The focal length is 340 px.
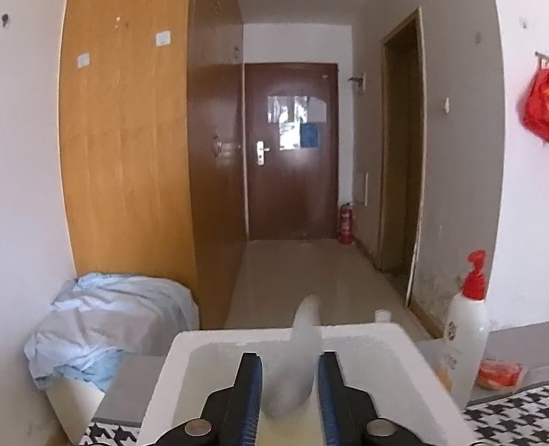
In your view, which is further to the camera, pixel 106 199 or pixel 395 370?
pixel 106 199

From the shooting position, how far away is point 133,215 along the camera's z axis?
1320 millimetres

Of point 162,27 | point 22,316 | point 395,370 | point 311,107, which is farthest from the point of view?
point 311,107

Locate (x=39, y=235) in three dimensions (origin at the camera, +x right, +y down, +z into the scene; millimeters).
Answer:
(-920, 13, 1106)

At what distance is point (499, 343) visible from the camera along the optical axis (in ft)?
1.509

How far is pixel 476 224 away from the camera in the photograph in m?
1.405

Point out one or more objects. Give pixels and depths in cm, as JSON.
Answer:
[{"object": "white foam box", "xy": [419, 390], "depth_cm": 17.3}]

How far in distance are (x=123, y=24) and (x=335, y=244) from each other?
10.077 feet

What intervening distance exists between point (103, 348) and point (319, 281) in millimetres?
2003

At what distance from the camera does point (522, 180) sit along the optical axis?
1182 mm

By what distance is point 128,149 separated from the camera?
1.264 m

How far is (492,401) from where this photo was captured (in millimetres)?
334

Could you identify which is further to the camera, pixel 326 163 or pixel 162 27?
pixel 326 163

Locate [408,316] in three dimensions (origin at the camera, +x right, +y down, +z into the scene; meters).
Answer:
(0.881, 0.595, 2.064)

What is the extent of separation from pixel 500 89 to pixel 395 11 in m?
1.488

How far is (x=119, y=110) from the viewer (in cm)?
122.6

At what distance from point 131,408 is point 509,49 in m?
1.700

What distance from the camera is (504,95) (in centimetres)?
111.1
